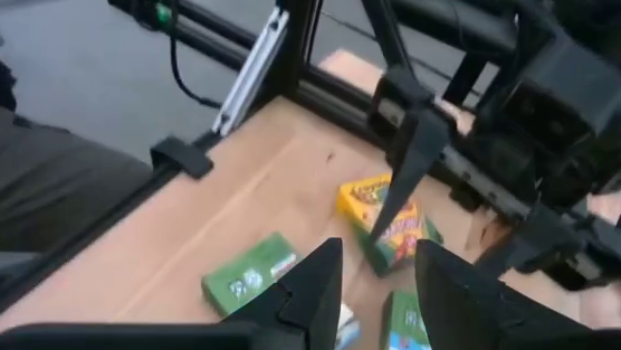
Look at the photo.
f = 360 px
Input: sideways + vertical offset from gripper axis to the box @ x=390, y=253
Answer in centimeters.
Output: 2 cm right; 11 cm down
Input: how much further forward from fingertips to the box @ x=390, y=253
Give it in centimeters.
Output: around 19 cm
